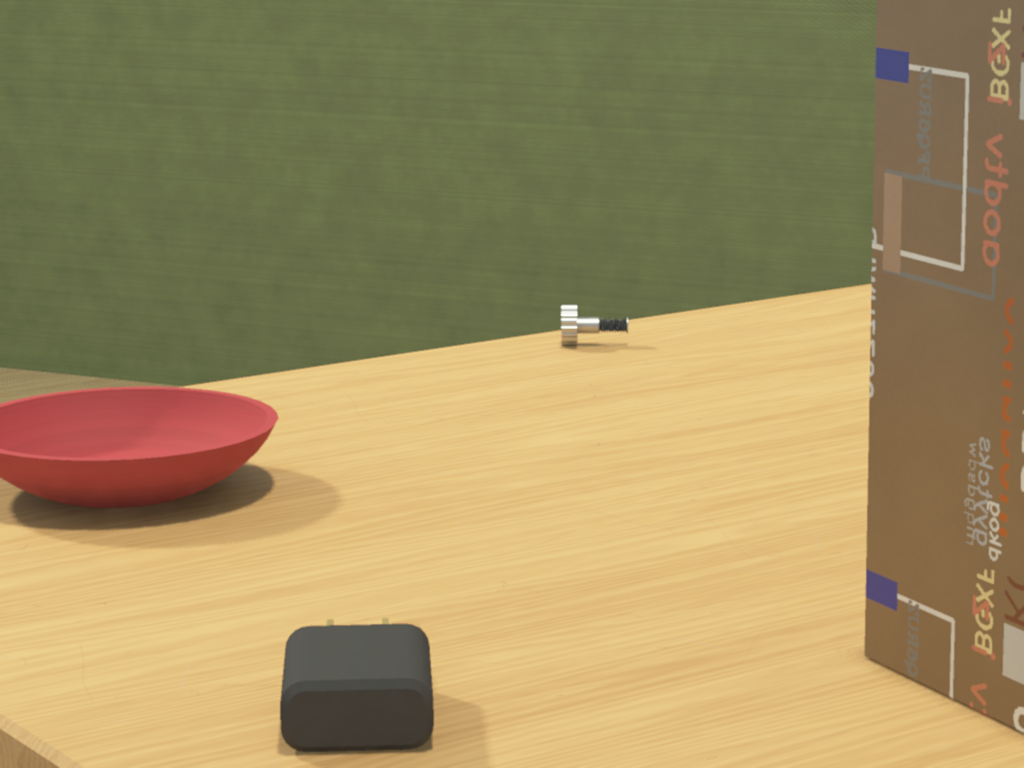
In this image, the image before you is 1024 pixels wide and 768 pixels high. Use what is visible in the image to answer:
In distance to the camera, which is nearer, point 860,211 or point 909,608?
point 909,608

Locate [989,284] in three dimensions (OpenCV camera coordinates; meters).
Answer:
(0.100, -0.021, 0.585)

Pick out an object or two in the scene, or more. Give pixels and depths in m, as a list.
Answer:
- charger (357, 688): 0.582 m

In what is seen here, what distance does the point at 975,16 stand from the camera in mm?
579

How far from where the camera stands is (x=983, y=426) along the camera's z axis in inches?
23.32

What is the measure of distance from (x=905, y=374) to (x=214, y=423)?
272mm

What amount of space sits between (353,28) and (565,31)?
39.4cm

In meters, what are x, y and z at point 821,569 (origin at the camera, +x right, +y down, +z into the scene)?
(0.079, 0.048, 0.714)

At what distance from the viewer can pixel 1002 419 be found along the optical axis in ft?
1.923

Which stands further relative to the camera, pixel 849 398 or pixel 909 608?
pixel 849 398

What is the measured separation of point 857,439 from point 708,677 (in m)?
0.232

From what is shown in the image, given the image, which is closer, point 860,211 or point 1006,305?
point 1006,305

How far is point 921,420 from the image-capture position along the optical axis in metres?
0.613

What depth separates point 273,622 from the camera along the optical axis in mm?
675

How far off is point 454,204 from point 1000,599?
410.9cm

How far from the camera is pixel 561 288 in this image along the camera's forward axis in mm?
4627

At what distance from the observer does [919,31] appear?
1.960ft

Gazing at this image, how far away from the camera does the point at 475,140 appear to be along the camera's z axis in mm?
4642
